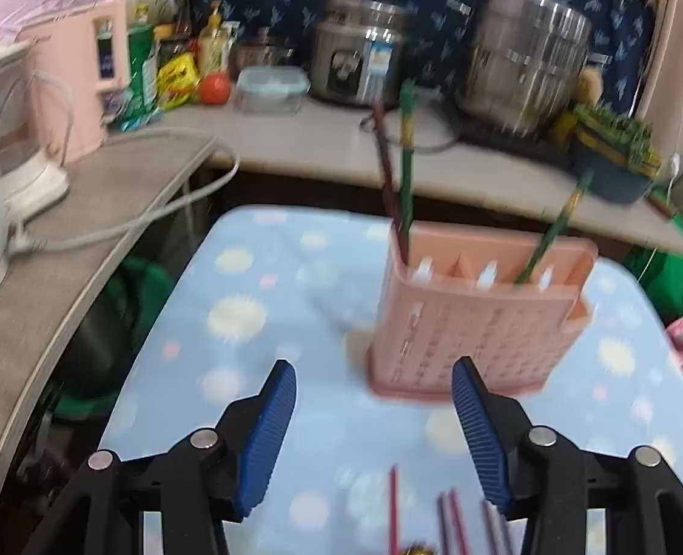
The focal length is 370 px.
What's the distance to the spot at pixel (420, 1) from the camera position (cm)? About 81.1 cm
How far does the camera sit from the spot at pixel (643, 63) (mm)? About 707 mm
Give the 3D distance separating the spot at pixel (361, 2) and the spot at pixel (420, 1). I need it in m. About 0.306 m
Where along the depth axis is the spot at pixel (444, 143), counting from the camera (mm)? About 713 mm
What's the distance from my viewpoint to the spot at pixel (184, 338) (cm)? About 35.1 cm
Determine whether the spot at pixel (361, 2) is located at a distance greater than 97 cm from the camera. No
